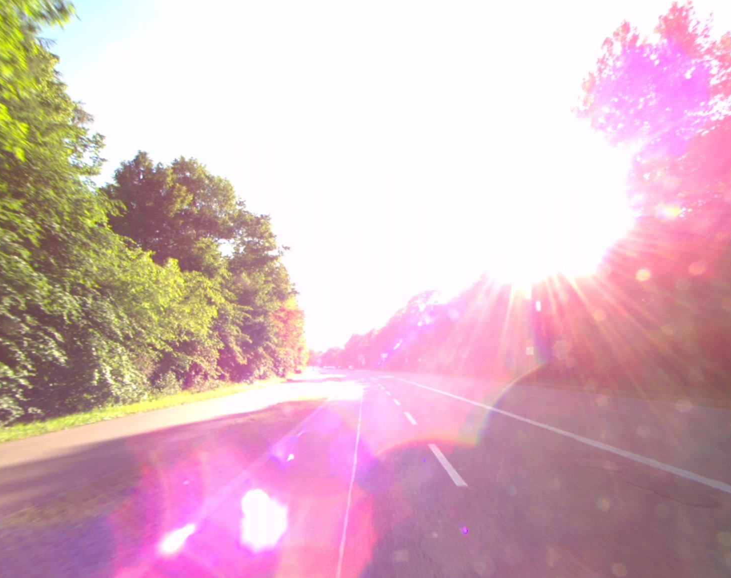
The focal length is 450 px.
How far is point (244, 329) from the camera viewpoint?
117ft

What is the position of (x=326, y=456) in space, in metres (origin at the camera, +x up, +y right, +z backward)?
(-3.12, -0.75, -8.09)

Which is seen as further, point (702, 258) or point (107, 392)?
point (702, 258)

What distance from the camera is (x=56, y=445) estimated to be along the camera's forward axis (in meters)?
9.30

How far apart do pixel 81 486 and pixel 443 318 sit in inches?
2928

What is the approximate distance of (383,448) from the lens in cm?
864

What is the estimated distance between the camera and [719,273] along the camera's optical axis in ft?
65.1

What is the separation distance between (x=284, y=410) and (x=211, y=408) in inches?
130

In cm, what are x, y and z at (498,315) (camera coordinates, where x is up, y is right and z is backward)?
(-320, 1486, -5109)

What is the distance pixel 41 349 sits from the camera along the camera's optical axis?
489 inches

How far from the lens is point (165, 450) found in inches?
347

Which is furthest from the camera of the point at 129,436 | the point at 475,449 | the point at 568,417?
the point at 568,417

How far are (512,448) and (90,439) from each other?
30.8 ft

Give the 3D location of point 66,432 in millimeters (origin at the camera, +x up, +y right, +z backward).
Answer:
(-3599, -7507, -11019)

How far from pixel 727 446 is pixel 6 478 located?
1224cm

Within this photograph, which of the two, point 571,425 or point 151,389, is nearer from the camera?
point 571,425

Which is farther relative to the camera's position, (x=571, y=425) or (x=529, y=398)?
(x=529, y=398)

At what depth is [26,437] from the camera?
1018 centimetres

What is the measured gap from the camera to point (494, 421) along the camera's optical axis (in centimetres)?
1191

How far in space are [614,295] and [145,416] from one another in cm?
2175

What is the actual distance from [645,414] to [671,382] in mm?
12938

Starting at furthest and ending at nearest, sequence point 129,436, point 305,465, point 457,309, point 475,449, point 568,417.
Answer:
point 457,309
point 568,417
point 129,436
point 475,449
point 305,465

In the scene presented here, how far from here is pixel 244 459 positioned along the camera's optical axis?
313 inches
